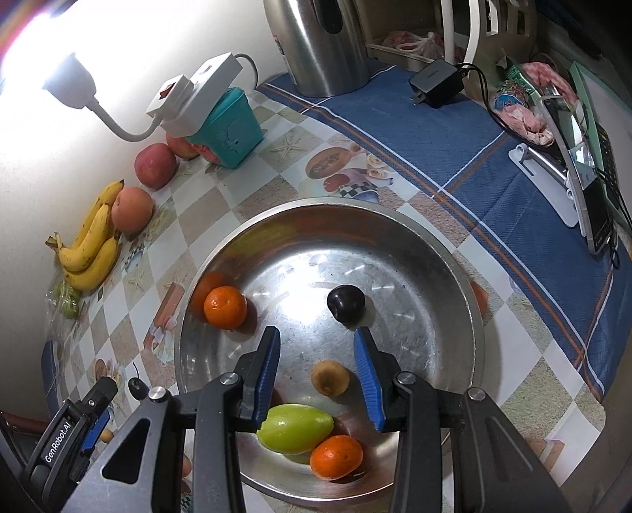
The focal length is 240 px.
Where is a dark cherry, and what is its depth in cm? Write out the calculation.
Pixel: (345, 302)
Edge pixels: (326, 304), (365, 304)
Apparent span = 365 - 326 = 39 px
Physical span: about 2.7 cm
Depth = focal length * physical span / apparent span = 240 * 2.7 / 39 = 16.6 cm
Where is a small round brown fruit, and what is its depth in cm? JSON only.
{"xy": [330, 376], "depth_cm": 14.9}
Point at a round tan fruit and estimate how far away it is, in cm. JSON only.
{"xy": [132, 207], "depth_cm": 26.1}
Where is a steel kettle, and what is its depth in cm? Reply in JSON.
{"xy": [341, 70], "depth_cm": 25.3}
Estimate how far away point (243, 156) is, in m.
0.27
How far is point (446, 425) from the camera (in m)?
0.06
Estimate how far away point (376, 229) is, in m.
0.17
